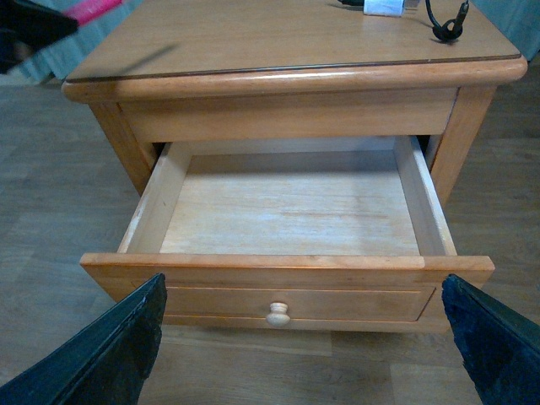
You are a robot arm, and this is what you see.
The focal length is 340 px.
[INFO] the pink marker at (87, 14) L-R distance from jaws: left 161 millimeters
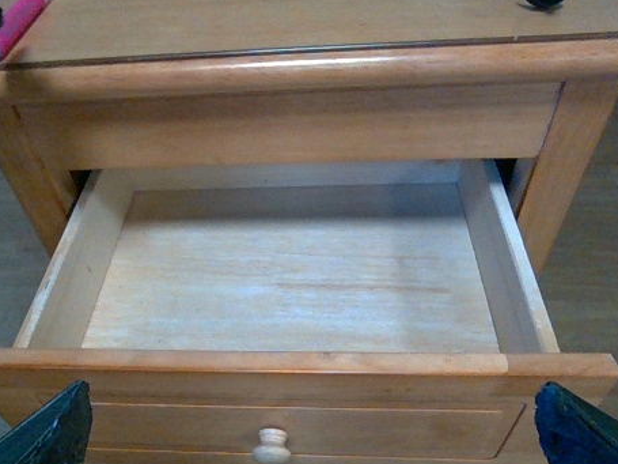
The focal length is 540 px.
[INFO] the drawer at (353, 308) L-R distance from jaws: right 68 millimeters
